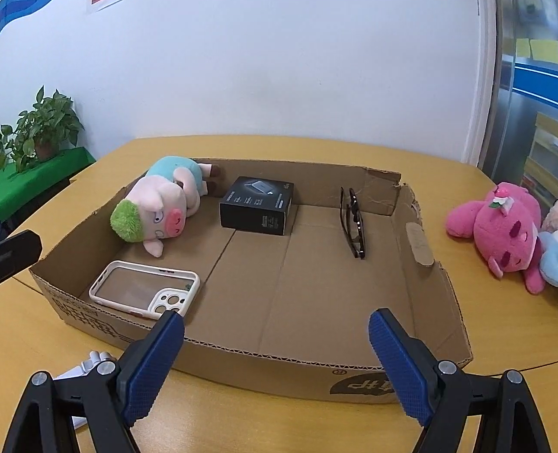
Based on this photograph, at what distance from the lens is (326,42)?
0.68 m

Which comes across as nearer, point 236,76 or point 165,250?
point 165,250

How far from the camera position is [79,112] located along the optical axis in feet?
2.99

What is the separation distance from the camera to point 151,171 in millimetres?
380

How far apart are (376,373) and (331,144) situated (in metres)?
0.76

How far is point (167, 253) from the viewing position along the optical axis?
0.36 metres

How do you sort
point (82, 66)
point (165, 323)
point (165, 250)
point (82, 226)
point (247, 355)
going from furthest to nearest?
point (82, 66), point (165, 250), point (82, 226), point (247, 355), point (165, 323)

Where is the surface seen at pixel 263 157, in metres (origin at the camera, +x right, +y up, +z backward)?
(-0.042, 0.186, -0.696)

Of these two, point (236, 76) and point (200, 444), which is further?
point (236, 76)

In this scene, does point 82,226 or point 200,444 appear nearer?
point 200,444

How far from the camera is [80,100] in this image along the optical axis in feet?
2.87

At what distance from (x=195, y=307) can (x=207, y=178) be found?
265 millimetres

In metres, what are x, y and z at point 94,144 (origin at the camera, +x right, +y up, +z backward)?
(-0.867, 0.403, -0.999)

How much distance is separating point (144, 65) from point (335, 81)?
2.313ft

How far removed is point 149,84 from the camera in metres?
0.82

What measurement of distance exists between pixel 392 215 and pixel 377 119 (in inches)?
19.78

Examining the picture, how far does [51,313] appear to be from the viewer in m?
0.26

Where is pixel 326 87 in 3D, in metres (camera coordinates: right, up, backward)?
(0.153, 0.450, -0.766)

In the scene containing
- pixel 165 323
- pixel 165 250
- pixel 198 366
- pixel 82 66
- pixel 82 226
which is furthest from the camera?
pixel 82 66

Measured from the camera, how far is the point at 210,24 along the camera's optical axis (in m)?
0.68

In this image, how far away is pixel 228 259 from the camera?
0.35 metres

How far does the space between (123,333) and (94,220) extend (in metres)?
0.20

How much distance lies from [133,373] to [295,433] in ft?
0.60
